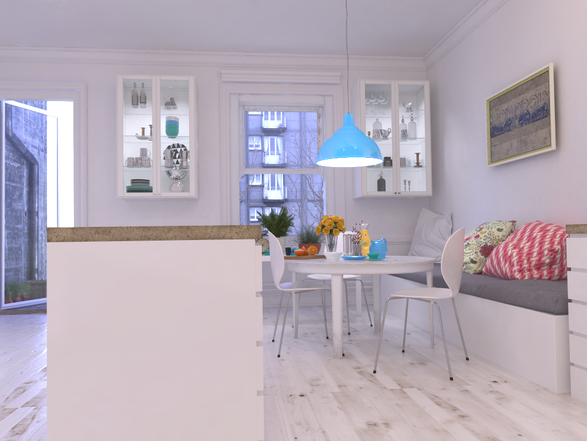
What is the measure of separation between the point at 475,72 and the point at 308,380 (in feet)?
11.7

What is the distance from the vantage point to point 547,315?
2.62 m

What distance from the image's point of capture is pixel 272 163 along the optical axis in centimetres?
608

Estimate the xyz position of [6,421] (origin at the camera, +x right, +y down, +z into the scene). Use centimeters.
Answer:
(-128, 89, 226)

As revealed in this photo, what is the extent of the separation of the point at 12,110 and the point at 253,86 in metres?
2.85

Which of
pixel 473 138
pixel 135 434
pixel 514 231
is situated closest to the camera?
pixel 135 434

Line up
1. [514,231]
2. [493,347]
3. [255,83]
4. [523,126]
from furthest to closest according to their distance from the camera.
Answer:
[255,83] → [523,126] → [514,231] → [493,347]

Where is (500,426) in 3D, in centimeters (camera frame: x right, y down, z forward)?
(86, 86, 212)

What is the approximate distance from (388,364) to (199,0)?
3.50m

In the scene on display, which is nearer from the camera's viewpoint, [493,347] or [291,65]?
[493,347]

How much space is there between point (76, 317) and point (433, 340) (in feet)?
8.79

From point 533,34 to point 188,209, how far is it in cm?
382

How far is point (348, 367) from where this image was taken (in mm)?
3112

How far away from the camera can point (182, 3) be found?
182 inches

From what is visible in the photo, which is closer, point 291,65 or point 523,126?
point 523,126

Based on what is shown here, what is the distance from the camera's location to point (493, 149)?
4.48m

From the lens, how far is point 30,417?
91.2 inches

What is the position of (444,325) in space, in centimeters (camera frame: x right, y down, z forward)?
(116, 81, 390)

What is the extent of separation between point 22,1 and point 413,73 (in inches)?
165

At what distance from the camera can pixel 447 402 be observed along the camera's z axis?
7.99 feet

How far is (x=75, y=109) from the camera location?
18.8 ft

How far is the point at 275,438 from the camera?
2030mm
